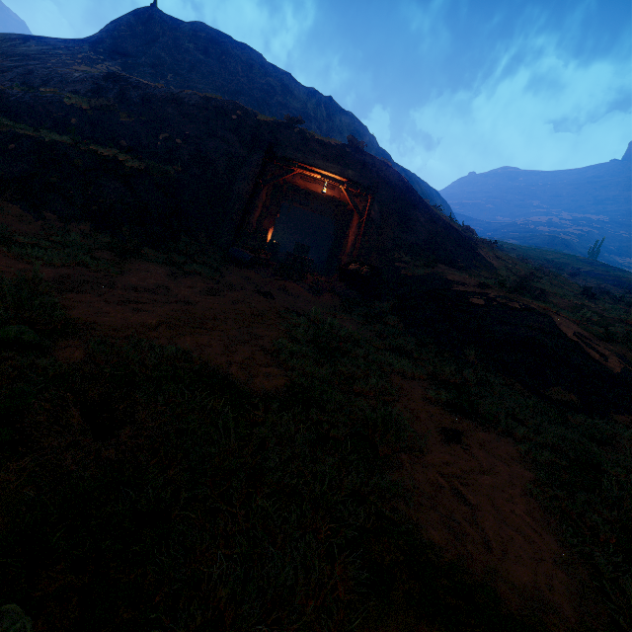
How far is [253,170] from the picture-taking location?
15.4m

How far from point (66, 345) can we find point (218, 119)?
1805cm

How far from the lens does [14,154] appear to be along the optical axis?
33.8 ft

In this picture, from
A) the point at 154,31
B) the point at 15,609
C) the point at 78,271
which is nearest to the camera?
the point at 15,609

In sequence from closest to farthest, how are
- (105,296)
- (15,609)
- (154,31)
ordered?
(15,609), (105,296), (154,31)

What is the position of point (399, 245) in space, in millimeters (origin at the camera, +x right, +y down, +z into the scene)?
(4242, -3589, 16062)

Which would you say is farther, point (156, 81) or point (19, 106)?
point (156, 81)

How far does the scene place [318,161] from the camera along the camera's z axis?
16.9m

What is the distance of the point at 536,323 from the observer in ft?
28.7

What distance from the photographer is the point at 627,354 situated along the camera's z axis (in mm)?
8656

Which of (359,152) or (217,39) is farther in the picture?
(217,39)

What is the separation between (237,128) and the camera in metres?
16.7

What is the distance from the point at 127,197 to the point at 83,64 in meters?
24.9

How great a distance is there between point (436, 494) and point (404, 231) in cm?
1546

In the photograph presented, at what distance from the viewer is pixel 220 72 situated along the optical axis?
3503cm

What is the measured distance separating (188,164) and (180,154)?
2.26 feet

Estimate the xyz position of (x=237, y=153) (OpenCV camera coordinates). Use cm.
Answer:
(-399, -826, 1606)

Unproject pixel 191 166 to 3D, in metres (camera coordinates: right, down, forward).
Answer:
(-5.77, -6.91, 14.59)

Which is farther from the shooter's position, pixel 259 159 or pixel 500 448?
pixel 259 159

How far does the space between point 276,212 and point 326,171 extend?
5.17m

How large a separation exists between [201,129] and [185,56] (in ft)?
86.2

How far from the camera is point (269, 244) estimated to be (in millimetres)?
19922

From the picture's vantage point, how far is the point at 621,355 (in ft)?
27.3
